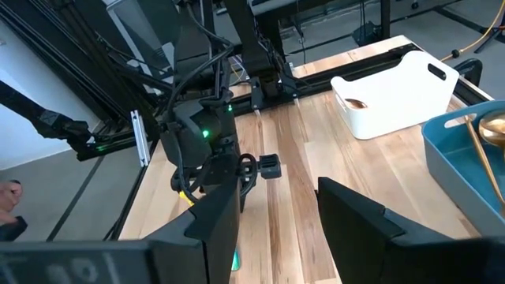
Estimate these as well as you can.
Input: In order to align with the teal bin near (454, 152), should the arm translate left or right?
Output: Right
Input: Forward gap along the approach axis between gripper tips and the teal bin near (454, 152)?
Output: 11.2 in
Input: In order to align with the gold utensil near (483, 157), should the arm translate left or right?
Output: Right
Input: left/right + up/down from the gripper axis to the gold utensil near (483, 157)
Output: Right: 12.0 in and down: 3.5 in
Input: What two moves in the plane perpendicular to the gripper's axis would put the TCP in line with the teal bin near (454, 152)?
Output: Right: 12.2 in and down: 4.2 in
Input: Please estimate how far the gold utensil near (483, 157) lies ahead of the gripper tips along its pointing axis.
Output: 9.0 in
